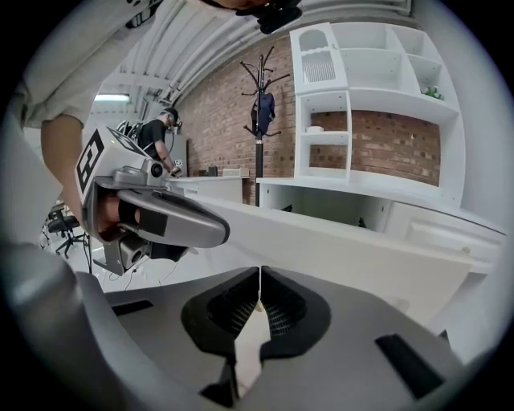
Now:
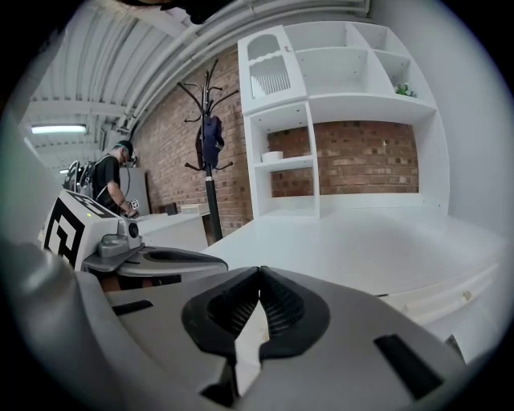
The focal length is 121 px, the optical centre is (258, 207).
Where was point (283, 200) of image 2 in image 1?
[319, 170]
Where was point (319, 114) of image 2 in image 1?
[357, 103]
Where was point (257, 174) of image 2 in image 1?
[302, 142]
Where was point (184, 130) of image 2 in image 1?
[231, 104]
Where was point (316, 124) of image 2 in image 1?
[353, 111]
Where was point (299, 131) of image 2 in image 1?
[339, 114]
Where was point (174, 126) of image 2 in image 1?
[221, 100]
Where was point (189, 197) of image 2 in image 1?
[230, 163]
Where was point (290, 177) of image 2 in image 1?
[327, 151]
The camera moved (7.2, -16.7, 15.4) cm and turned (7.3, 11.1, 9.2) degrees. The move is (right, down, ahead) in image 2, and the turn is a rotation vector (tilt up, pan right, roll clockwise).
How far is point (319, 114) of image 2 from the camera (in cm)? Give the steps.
Same point in image 1: (357, 103)
Lens distortion: too large to triangulate
Estimated depth ≈ 50.7 cm
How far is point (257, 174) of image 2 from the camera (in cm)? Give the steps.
Same point in image 1: (302, 142)
Lens distortion: too large to triangulate
Estimated depth ≈ 58.4 cm
